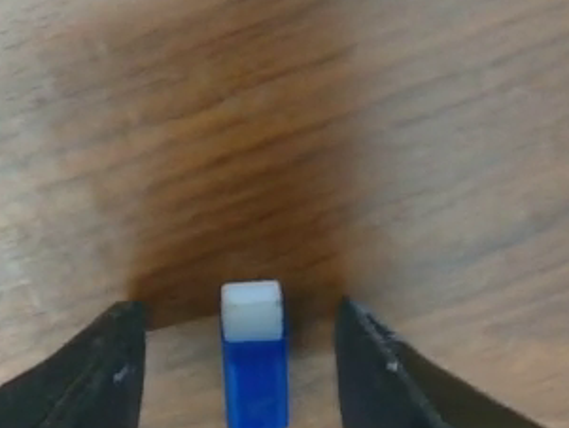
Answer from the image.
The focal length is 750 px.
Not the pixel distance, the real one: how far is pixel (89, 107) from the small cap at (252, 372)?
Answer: about 59 millimetres
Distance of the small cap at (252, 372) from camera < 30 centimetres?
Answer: yes
